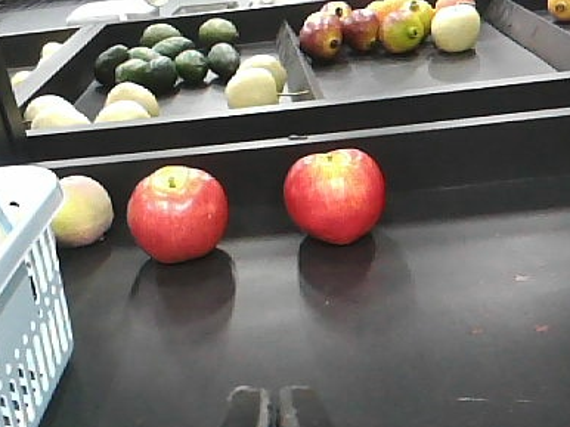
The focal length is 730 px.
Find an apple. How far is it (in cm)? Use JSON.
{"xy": [176, 213], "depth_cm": 68.3}
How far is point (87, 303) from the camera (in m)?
0.678
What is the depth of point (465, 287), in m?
0.631
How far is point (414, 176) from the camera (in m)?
0.814
